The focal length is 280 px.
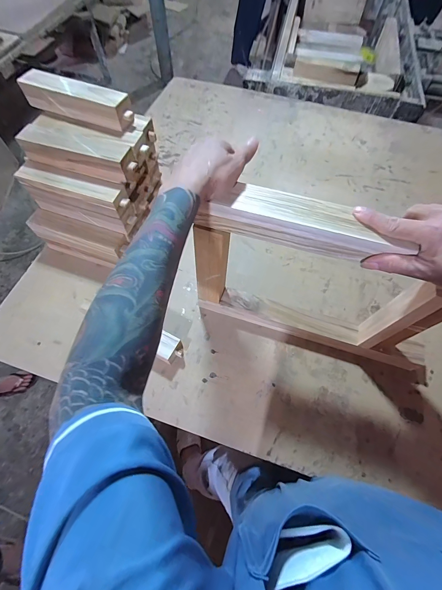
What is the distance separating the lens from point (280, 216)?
1.076ft

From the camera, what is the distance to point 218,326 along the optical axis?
597 mm

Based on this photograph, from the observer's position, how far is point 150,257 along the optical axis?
255 millimetres

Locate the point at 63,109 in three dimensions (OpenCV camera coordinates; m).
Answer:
(-0.303, -0.355, 0.534)

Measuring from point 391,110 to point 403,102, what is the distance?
38mm

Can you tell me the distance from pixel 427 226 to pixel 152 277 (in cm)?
27.5

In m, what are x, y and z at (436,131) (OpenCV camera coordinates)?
(0.707, -0.535, 0.913)

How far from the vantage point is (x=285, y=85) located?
38.65 inches

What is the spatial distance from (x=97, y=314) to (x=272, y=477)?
20.19 inches

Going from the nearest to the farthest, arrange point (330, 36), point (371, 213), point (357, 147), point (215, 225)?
point (371, 213), point (215, 225), point (357, 147), point (330, 36)

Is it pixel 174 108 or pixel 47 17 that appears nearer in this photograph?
pixel 174 108

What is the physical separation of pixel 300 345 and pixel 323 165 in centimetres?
56.7

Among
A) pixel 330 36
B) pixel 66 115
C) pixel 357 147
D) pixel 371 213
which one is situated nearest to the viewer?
pixel 371 213

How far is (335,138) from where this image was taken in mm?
891

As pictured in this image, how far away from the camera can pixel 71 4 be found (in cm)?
160.1

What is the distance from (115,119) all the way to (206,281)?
0.343m

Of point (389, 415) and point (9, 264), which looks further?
point (9, 264)

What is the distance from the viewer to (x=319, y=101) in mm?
995

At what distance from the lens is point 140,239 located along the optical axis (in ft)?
0.873

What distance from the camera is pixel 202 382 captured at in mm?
547

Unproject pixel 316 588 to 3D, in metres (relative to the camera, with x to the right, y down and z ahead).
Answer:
(0.061, 0.186, 0.176)

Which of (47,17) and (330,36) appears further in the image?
(47,17)

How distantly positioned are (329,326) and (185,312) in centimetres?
30.1
